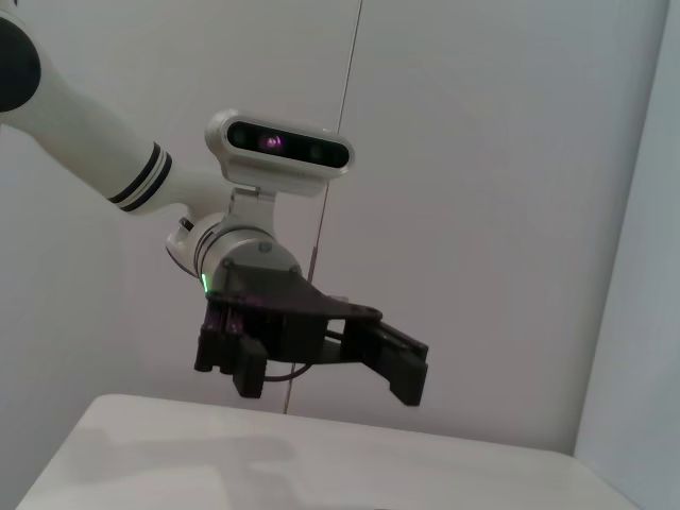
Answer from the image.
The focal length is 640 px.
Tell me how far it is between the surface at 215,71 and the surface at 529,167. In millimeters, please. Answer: 366 millimeters
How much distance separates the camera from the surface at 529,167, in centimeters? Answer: 74.1 centimeters
